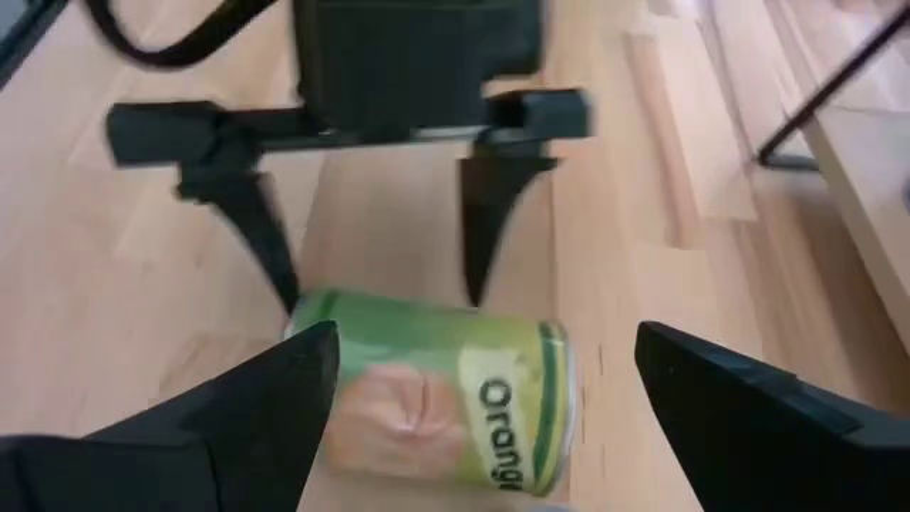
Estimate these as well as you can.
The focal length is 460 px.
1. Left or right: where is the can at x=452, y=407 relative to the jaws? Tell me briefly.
The answer is left.
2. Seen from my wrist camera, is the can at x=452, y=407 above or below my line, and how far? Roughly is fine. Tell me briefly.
Jog 0.04 metres down.
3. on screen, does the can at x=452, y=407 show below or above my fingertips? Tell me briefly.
The can at x=452, y=407 appears below the fingertips in the 2D image.
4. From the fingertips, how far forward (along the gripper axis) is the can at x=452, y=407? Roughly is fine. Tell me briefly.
0.03 metres from the fingertips.
